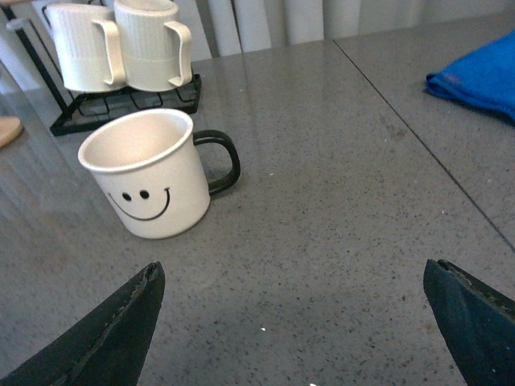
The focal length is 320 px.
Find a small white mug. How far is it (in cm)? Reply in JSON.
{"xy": [84, 30], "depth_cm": 38.2}
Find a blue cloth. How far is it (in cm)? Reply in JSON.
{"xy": [479, 80], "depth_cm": 38.5}
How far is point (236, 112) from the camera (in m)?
0.462
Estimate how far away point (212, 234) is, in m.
0.285
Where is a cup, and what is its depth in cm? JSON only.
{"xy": [165, 168], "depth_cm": 24.4}
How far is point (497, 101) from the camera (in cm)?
35.6
